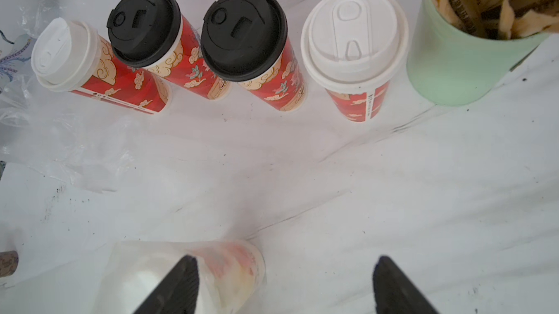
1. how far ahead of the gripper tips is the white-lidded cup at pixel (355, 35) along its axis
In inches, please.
about 6.3 inches
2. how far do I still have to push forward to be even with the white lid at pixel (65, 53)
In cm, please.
about 25.4 centimetres
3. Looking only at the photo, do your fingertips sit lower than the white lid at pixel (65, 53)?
yes
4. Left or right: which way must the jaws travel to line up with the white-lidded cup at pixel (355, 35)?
right
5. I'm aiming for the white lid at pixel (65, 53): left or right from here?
left
